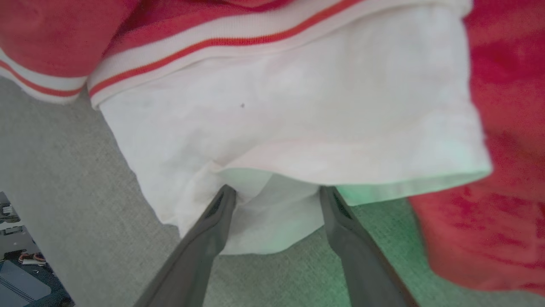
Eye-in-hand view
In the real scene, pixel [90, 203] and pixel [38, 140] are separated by 6 centimetres, point to point.
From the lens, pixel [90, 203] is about 12 centimetres away.
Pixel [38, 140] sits 13 centimetres from the camera.
